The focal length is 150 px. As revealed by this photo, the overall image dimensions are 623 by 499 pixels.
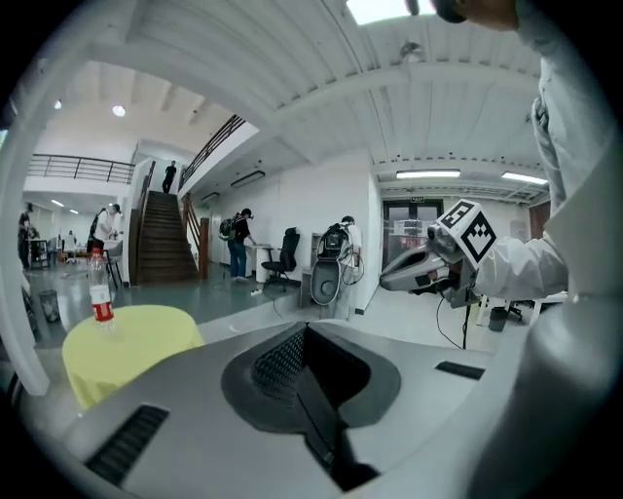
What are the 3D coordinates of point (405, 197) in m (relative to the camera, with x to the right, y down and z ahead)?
(2.836, -1.537, 3.752)

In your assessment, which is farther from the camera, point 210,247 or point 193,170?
point 210,247

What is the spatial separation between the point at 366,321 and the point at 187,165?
27.705 ft

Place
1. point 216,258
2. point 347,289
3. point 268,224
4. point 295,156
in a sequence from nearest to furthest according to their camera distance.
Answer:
1. point 347,289
2. point 295,156
3. point 268,224
4. point 216,258

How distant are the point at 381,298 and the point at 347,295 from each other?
71.06 inches

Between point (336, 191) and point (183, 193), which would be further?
point (183, 193)

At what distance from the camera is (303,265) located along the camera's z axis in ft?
9.069

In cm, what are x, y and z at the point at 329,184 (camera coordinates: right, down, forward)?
(36.3, -117.2, 251.6)

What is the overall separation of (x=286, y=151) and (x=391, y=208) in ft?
11.782

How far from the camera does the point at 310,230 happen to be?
2.710 m

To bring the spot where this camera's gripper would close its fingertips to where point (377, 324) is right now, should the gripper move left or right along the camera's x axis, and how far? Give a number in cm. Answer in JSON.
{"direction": "right", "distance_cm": 101.7}

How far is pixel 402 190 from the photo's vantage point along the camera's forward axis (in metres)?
3.691

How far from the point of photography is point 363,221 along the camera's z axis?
7.301 ft

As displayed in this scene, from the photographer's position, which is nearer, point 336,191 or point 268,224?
point 336,191

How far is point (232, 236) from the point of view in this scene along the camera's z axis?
8.931 ft

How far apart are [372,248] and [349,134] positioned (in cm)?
193.5

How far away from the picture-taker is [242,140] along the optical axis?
1831 millimetres

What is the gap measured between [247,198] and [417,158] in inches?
162.21

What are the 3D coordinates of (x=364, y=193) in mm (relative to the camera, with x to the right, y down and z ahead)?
(894, -908, 2214)

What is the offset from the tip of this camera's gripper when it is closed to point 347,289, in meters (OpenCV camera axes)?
(0.441, 0.434, 1.580)

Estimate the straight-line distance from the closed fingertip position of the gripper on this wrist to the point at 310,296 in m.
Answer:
2.527

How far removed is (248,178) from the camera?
2923 mm

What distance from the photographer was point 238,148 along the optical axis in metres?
1.967

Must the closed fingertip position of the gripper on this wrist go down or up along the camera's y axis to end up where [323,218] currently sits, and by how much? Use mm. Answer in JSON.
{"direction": "up", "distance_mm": 597}

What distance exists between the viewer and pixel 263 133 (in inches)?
65.57

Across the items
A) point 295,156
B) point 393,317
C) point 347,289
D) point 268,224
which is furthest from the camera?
point 268,224

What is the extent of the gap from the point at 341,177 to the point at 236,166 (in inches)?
94.58
